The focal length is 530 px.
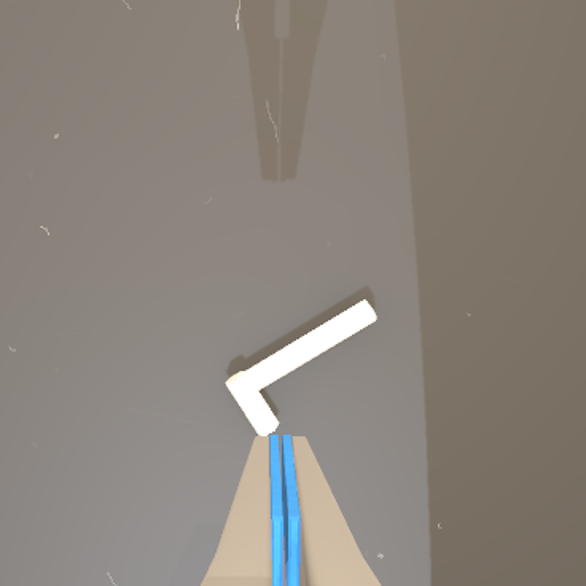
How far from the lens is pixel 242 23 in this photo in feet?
0.619

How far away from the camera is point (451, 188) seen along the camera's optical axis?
20.3 cm

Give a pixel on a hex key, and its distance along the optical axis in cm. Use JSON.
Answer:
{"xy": [290, 360], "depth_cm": 19.9}

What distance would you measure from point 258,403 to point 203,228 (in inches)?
2.76

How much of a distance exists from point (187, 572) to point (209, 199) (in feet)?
0.504

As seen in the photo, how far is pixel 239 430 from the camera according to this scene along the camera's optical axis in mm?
209

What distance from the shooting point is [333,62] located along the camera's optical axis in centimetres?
19.3

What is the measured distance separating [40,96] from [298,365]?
13.7 cm

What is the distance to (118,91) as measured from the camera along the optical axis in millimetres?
188

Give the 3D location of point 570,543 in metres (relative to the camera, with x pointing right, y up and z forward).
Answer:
(0.117, -0.106, 0.228)

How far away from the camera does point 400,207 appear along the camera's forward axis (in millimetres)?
203

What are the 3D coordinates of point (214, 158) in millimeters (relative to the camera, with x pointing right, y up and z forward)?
(-29, 50, 194)

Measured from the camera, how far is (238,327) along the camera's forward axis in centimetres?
20.3

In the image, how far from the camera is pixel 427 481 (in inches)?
8.62
